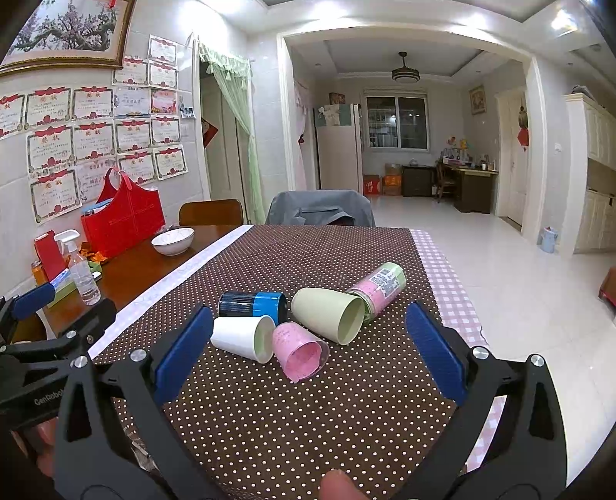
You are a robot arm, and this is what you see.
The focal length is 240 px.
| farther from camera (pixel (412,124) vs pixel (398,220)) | Pixel (412,124). |
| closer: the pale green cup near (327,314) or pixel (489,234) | The pale green cup near (327,314). |
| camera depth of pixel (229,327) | 31 cm. |
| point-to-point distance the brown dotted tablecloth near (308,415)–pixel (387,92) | 528 cm. |
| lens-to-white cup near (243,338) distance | 30 cm. |
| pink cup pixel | (298,351) |
